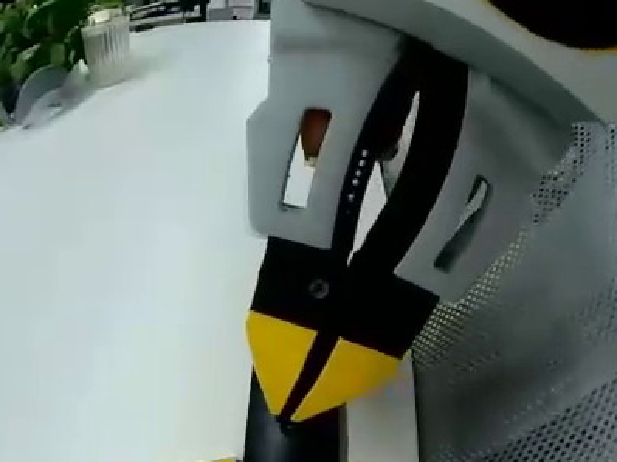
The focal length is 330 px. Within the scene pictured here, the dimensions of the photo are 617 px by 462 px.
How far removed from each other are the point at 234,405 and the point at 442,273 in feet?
0.338

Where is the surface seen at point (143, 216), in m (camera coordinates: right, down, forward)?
(-0.115, -0.015, 0.210)

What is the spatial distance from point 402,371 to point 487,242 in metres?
0.093

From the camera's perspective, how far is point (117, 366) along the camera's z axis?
130 mm

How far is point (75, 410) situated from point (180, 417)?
57 millimetres

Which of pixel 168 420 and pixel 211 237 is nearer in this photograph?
pixel 168 420

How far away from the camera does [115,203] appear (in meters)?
0.219

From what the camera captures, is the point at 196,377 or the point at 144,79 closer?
the point at 196,377

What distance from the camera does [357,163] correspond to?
8.2 centimetres

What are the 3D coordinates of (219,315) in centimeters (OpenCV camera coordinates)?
(-4.6, 4.2, 15.9)

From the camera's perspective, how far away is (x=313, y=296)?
0.292 feet

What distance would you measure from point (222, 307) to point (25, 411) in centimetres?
12.6

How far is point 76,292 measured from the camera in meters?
0.158

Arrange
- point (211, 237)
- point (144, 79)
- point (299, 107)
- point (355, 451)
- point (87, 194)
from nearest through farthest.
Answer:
point (299, 107) → point (355, 451) → point (211, 237) → point (87, 194) → point (144, 79)

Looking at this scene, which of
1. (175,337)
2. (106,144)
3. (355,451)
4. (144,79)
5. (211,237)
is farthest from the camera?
(144,79)

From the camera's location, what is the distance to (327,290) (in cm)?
8.9

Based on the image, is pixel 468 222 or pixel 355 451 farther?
pixel 355 451

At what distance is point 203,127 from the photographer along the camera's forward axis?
0.315 meters

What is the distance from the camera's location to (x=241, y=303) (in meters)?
0.166

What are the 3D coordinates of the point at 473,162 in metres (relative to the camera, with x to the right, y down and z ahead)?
(0.041, -0.019, 0.075)

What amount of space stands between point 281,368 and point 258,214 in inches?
1.94

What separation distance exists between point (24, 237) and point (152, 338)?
161mm

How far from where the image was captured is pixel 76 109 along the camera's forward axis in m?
0.381
